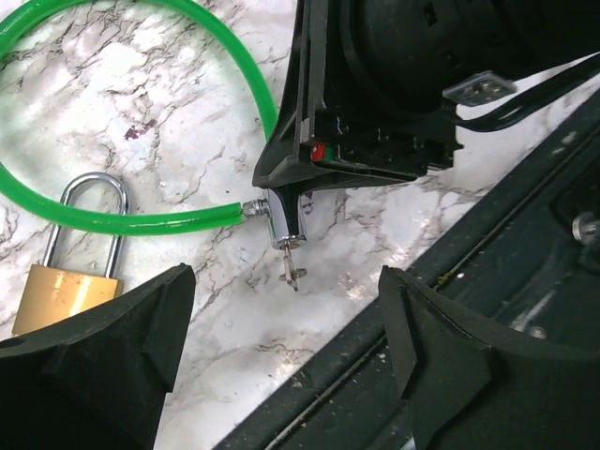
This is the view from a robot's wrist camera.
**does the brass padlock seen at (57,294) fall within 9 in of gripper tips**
Yes

